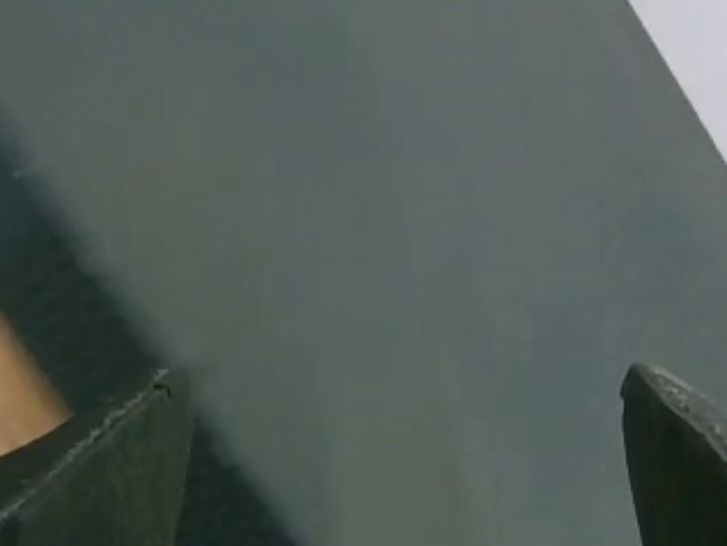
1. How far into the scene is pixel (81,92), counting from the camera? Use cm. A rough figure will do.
20
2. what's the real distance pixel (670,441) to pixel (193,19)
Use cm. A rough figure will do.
18
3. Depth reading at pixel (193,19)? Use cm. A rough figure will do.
24
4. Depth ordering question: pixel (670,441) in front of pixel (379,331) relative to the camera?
yes
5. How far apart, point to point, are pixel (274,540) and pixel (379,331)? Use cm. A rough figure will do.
7
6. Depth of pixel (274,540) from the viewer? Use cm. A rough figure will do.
20
